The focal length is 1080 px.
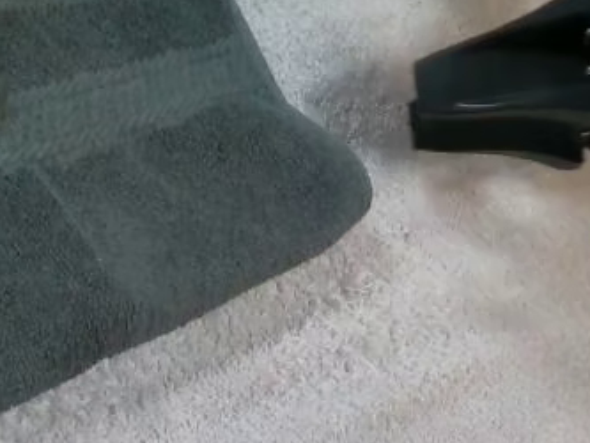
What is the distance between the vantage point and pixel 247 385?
1.241ft

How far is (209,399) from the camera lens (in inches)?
14.37

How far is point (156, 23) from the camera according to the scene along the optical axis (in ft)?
1.36

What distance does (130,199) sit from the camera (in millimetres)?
374

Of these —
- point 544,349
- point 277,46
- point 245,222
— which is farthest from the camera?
point 544,349

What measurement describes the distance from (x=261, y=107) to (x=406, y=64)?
0.10m

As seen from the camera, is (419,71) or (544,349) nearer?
(419,71)

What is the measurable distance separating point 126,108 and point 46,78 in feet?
0.10

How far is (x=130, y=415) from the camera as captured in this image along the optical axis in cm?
34.1

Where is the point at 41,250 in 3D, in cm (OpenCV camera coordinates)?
(-8.1, 0.9, 34.1)

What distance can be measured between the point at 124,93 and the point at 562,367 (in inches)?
9.69

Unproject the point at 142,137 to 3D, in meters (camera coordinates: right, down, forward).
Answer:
(-0.055, -0.030, 0.388)

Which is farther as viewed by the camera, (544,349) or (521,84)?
(544,349)

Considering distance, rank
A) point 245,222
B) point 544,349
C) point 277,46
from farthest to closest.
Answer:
point 544,349, point 277,46, point 245,222

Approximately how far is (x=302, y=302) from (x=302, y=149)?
6.7cm

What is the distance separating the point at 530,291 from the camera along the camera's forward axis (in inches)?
20.16

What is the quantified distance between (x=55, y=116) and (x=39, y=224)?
42mm

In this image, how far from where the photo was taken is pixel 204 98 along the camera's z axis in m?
0.42

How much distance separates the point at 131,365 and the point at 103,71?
10.9 cm

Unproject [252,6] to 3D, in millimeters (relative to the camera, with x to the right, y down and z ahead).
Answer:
(-18, -88, 455)

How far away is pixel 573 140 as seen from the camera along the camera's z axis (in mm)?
446

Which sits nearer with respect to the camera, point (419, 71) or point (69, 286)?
point (69, 286)

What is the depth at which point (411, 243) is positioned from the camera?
46.8 cm
